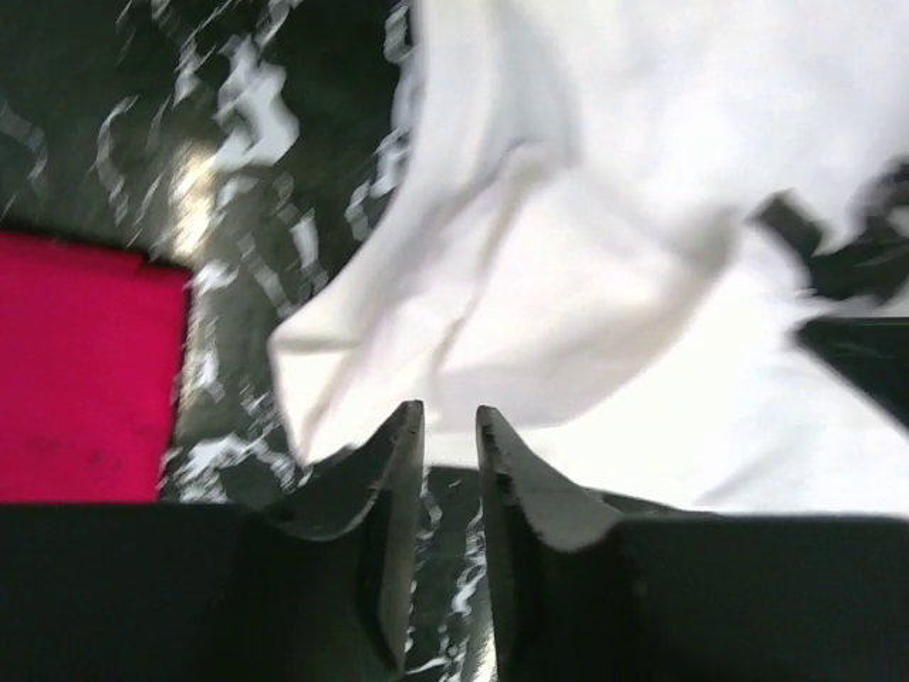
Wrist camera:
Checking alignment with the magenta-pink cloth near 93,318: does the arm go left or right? Left.
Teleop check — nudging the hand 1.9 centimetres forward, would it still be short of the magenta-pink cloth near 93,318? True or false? True.
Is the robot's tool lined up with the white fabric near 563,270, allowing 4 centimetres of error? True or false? False.
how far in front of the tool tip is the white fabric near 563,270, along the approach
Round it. 9 centimetres.
